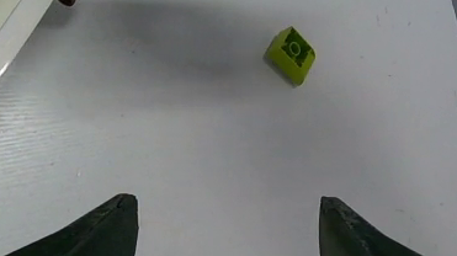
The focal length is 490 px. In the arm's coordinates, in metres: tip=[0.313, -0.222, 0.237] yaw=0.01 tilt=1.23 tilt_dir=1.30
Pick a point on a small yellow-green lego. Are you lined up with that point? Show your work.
Small yellow-green lego: at (290, 52)
Where the gripper would land if lowered vertically: (33, 242)
Offset right in the image ≈ 0.206 m
Offset up in the image ≈ 0.185 m
Image right, in the arm's axes = (cos(yaw), sin(yaw)) = (cos(0.01), sin(0.01)) = (1.000, 0.010)
Image up, in the arm's axes = (-sin(yaw), cos(yaw)) = (-0.010, 1.000)
Move = offset right × image right + offset up × image up = 0.206 × (1.000, 0.010) + 0.185 × (-0.010, 1.000) = (0.204, 0.187) m
Goal = tip + move = (0.313, -0.222) + (0.204, 0.187) = (0.517, -0.035) m
Length of the move = √(0.204² + 0.187²) = 0.277 m
Lined up (within 0.02 m)? 0.277 ≥ 0.02, so no
